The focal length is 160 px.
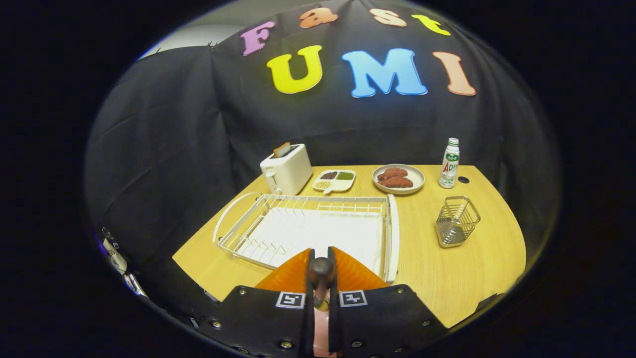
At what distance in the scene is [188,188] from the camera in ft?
2.342

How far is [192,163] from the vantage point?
720 millimetres

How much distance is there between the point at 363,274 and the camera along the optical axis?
85 millimetres

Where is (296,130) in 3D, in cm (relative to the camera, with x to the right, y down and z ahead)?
(-13.1, -31.9, 77.4)

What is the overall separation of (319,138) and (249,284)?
0.735 meters

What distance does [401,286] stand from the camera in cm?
6.1

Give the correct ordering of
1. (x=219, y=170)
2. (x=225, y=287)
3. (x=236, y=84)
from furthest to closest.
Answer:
(x=219, y=170) > (x=236, y=84) > (x=225, y=287)

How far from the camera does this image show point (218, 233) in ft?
1.510

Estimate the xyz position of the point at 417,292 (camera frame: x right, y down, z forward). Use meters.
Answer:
(0.173, 0.225, 0.194)

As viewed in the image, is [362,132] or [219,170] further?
[219,170]

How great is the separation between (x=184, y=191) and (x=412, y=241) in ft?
3.549

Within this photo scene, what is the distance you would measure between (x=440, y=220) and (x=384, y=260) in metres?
0.192

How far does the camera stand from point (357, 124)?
685 mm

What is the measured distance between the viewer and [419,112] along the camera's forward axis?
0.564m

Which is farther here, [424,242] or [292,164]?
[292,164]

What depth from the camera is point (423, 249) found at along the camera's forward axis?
0.288 meters

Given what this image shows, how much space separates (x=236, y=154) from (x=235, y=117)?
0.930 ft

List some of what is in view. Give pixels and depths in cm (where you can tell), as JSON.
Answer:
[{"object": "wire basket", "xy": [457, 221]}, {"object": "spoon", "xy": [322, 271]}, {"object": "desk", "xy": [437, 278], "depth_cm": 20.4}, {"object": "dish rack", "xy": [390, 233]}]
